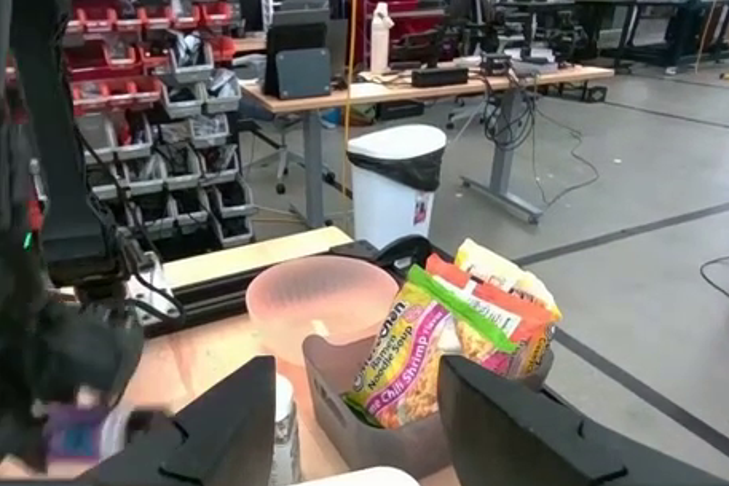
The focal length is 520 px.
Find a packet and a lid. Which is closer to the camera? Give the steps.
Packet: at (393, 394), depth ≈ 45.0 cm
Lid: at (401, 142), depth ≈ 219.4 cm
Depths: 45.0 < 219.4
Closer to the camera: packet
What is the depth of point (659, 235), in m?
2.676
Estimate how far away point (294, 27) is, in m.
2.062
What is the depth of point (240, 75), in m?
2.257
